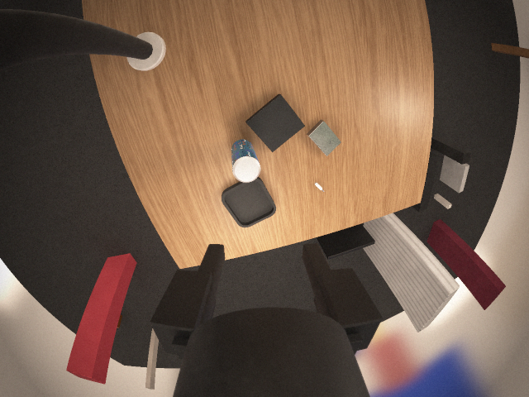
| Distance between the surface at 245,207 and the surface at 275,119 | 9.8 inches |
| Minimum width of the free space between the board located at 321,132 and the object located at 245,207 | 6.4 inches |
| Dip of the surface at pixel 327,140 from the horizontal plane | 1° |
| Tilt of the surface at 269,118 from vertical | 90° |
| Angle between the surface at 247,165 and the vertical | 90° |
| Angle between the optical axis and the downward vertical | 31° |
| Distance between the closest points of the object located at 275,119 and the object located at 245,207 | 3.1 inches |
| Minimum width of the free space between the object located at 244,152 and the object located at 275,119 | 1.0 inches |
